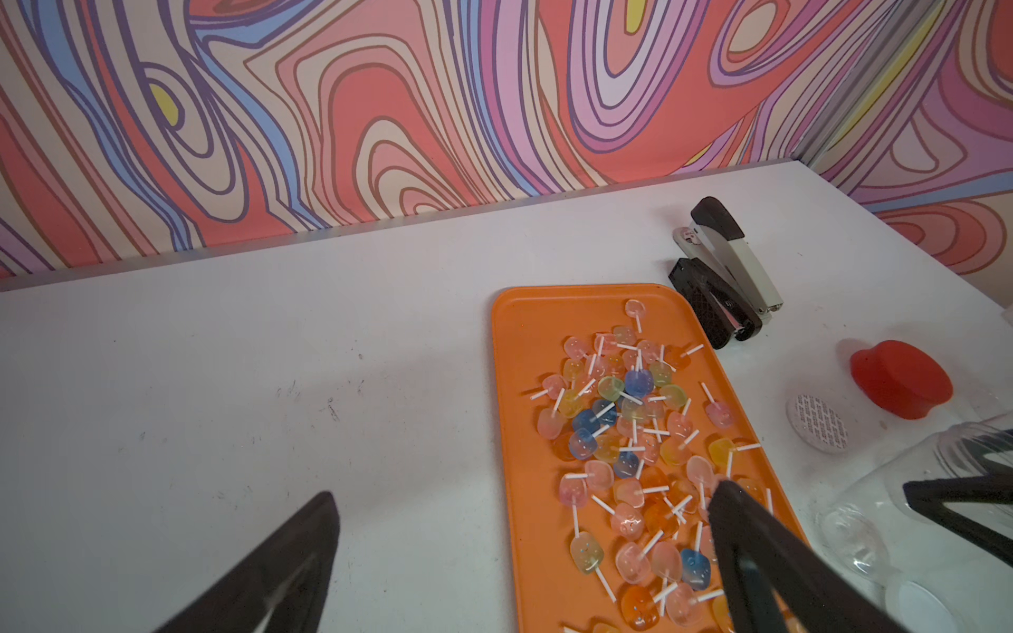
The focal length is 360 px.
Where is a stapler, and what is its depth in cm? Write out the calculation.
Location: (723, 280)
Edge pixels: (684, 296), (752, 251)
Apparent size = √((752 − 684)² + (296 − 251)²) = 82 px
Physical size ≈ 8.9 cm
Depth = focal length × physical size ÷ apparent size = 360 × 8.9 ÷ 82 = 39.1 cm
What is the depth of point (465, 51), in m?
0.373
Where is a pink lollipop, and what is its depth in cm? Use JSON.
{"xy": [719, 414], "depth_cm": 32.5}
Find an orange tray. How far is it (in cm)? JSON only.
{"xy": [536, 315], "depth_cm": 37.5}
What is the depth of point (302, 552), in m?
0.076
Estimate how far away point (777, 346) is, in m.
0.386
